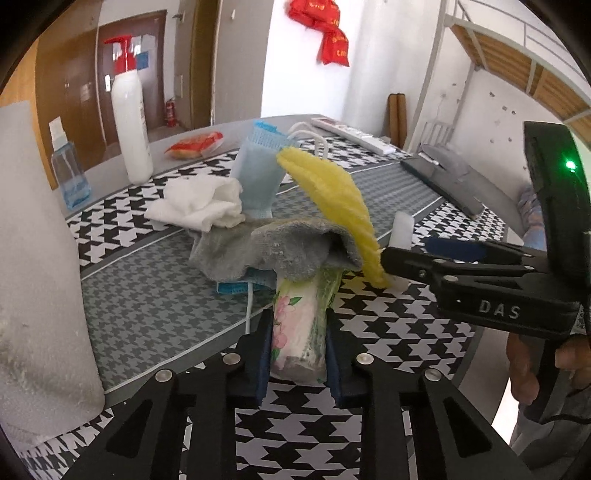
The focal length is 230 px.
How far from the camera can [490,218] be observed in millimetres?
296

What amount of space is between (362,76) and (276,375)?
196.0cm

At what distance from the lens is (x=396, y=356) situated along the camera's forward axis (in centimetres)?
12.8

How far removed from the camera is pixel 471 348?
5.20 inches

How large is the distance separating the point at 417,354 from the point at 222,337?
12.8 centimetres

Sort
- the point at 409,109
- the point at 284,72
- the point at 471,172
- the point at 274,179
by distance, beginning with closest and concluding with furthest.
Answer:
the point at 274,179 → the point at 284,72 → the point at 471,172 → the point at 409,109

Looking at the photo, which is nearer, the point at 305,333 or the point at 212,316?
the point at 305,333

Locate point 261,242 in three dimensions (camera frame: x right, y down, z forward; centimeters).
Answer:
(-1.6, -0.6, 10.1)

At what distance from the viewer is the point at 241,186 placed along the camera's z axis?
157 millimetres

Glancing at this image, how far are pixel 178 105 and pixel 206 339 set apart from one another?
136.23 inches

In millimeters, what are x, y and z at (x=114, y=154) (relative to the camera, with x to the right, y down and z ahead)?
(-2274, -1278, 1929)

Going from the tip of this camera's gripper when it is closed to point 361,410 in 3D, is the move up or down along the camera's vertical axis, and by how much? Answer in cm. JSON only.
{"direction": "down", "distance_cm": 5.2}

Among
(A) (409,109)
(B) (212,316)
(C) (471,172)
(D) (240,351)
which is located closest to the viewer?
(D) (240,351)

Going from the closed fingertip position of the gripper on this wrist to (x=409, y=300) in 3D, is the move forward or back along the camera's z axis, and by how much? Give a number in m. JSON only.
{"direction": "forward", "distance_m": 0.029}

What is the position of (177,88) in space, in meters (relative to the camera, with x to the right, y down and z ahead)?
(-1.648, -2.327, 2.153)

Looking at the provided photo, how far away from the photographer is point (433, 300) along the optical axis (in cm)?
16.1

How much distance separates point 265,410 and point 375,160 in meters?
0.37

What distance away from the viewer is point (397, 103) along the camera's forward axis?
5.593ft

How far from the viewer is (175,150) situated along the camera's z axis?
0.26m

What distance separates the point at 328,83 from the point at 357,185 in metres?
1.46

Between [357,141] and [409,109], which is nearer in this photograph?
[357,141]

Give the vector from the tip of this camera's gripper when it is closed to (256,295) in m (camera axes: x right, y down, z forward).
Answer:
(-0.027, -0.009, 0.017)

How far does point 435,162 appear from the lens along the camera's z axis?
1.20 meters

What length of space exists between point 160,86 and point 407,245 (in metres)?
3.80

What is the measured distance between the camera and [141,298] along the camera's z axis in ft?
0.43

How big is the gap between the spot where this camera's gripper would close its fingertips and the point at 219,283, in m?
0.06

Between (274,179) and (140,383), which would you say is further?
(274,179)
